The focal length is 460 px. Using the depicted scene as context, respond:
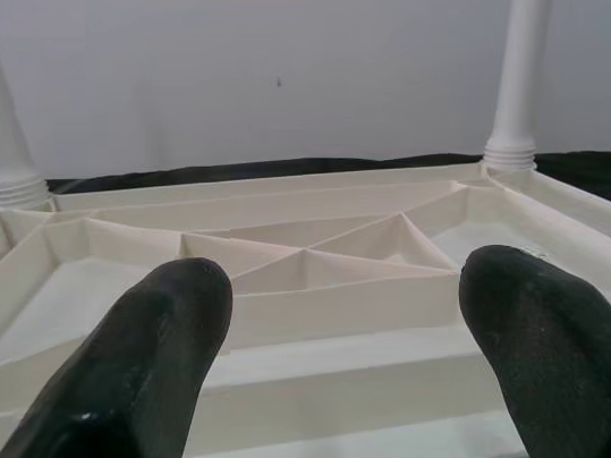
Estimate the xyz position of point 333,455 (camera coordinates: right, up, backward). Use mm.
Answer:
(10, -79, -158)

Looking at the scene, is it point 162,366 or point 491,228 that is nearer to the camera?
point 162,366

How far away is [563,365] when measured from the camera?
0.224ft

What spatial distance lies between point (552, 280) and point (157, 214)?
1.135 ft

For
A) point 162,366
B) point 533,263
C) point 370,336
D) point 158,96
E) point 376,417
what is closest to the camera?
point 162,366

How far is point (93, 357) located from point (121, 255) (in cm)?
31.1

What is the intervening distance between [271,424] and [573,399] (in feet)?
0.436

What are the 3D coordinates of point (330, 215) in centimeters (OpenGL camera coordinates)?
(2.1, 1.1, -39.4)

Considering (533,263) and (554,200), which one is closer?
(533,263)

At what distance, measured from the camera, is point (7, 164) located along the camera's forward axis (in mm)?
387

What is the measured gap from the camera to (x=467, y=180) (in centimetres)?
45.6

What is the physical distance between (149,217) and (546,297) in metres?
0.349

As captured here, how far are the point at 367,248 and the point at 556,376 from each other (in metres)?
0.264

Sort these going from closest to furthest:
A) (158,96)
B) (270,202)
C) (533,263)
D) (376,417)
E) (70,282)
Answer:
(533,263) < (376,417) < (70,282) < (270,202) < (158,96)

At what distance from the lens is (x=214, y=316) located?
94mm

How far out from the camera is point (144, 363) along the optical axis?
0.062 m

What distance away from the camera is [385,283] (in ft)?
0.871

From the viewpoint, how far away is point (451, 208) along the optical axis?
40.5 centimetres

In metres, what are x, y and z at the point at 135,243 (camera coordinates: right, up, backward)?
(-0.130, -0.011, -0.349)

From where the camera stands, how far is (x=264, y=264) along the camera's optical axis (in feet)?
0.946

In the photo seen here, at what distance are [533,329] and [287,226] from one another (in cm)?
27.4

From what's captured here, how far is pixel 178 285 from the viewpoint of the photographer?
0.083 meters

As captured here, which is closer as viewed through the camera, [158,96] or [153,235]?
[153,235]
